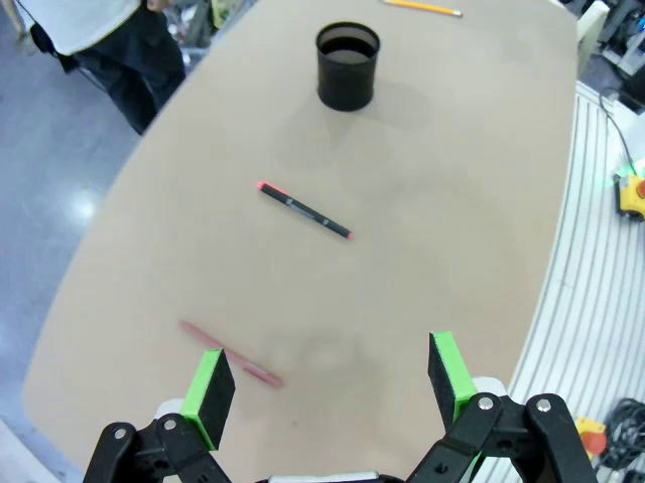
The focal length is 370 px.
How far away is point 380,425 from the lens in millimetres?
387

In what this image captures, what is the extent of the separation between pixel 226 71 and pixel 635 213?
33.10 inches

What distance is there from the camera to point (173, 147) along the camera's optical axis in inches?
19.17

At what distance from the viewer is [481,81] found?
0.51 meters

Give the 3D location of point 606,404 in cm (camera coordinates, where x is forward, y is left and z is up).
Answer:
(49.2, -53.0, -29.4)

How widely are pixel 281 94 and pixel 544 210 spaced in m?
0.42

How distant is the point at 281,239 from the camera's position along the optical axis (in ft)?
1.47

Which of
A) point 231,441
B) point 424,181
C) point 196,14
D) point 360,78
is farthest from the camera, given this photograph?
point 196,14

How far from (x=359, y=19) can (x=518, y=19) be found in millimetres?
338

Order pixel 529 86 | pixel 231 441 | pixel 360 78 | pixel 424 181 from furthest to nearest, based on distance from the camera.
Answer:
pixel 529 86, pixel 424 181, pixel 360 78, pixel 231 441

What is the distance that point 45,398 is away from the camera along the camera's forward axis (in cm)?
39.3

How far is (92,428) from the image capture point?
15.13 inches

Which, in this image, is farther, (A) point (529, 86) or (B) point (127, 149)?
(B) point (127, 149)

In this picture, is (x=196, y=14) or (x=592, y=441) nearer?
(x=592, y=441)

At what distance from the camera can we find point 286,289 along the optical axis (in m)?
0.43

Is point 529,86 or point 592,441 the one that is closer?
point 592,441

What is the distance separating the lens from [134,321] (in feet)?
1.39

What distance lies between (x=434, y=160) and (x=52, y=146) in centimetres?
210.2

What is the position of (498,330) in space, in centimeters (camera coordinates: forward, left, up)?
(41.1, -21.6, -10.3)

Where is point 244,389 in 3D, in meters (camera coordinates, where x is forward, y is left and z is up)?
(0.401, 0.094, -0.168)

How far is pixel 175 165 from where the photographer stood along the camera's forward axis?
1.570ft

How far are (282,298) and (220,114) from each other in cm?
28.5

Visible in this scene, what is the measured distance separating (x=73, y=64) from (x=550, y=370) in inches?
107.17
